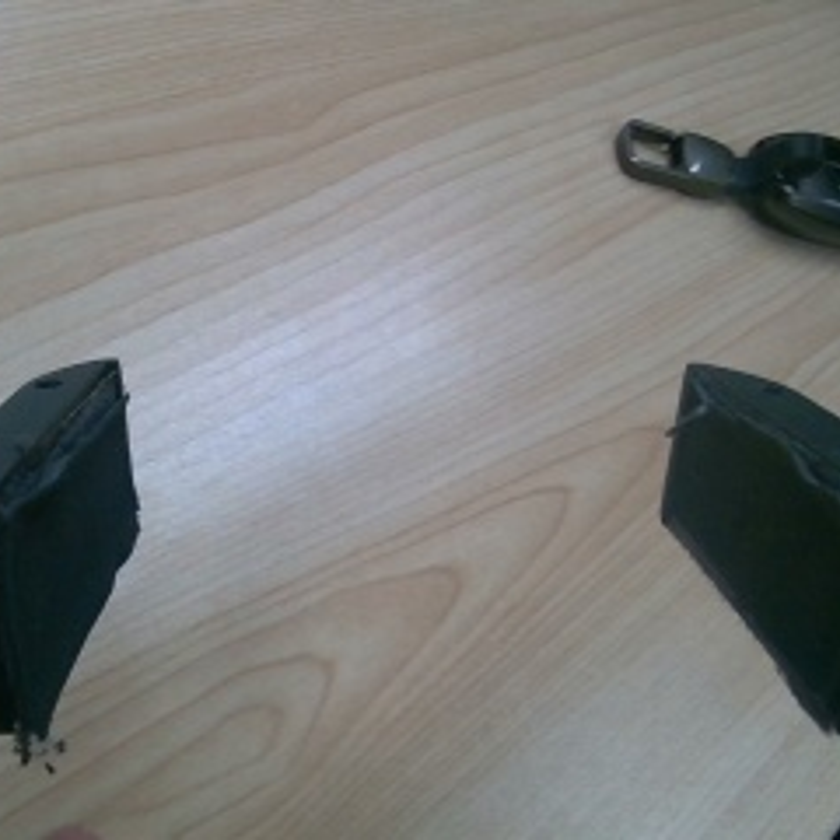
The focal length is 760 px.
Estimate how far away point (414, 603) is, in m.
0.17
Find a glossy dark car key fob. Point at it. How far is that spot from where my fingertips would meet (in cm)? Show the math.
Where the fingertips would meet: at (387, 387), depth: about 10.8 cm
Glossy dark car key fob: at (820, 183), depth: about 25.2 cm
Forward = object depth - fingertip depth = 25.2 - 10.8 = 14.4 cm
Right of the fingertips: about 15.1 cm
Down from the fingertips: about -7.5 cm
Distance = sqrt(forward^2 + right^2 + down^2) = sqrt(14.4^2 + 15.1^2 + (-7.5)^2) = 22.2 cm
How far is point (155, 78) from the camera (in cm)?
20.1
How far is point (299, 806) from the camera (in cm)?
14.4
